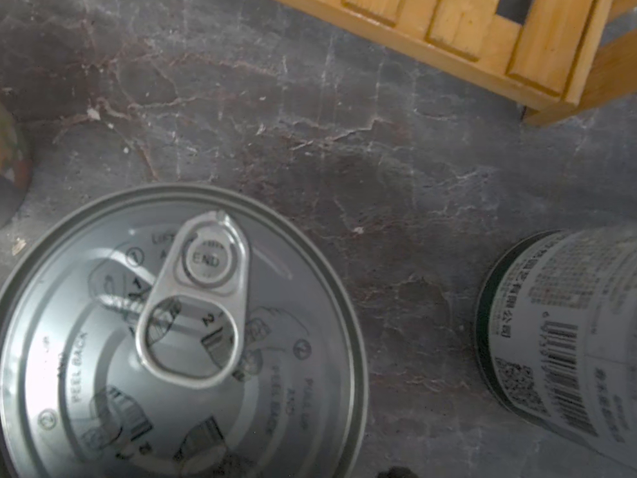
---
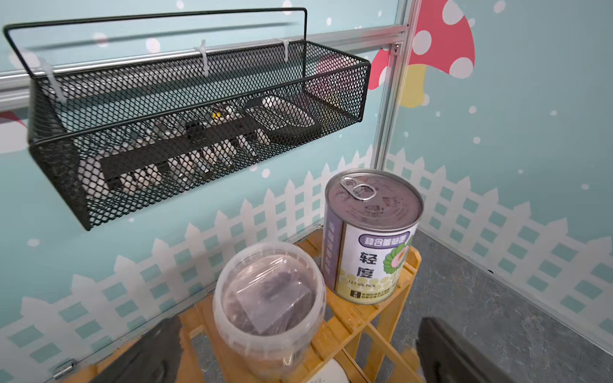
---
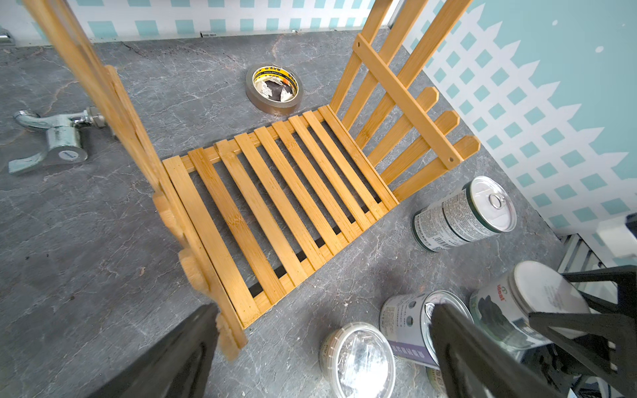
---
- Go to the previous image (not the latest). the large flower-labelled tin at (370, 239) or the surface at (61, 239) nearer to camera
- The large flower-labelled tin at (370, 239), I think.
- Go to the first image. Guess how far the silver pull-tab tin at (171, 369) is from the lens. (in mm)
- Estimated at 78 millimeters.
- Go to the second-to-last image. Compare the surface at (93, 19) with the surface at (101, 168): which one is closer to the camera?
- The closer one is the surface at (101, 168).
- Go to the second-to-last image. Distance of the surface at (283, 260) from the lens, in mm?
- Depth: 163 millimeters.
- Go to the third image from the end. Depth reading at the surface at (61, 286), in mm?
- Close to 73 millimeters.
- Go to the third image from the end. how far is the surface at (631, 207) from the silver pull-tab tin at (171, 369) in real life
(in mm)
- Roughly 207 millimeters.
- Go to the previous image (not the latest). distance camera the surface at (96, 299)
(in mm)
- Around 410 millimeters.
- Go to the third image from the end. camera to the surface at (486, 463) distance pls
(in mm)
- I'd say 193 millimeters.
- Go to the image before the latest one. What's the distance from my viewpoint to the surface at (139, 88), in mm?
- About 305 millimeters.
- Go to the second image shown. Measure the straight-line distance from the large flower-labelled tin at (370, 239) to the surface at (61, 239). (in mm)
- 436 millimeters
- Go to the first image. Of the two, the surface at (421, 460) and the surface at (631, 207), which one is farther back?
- The surface at (631, 207) is further away.
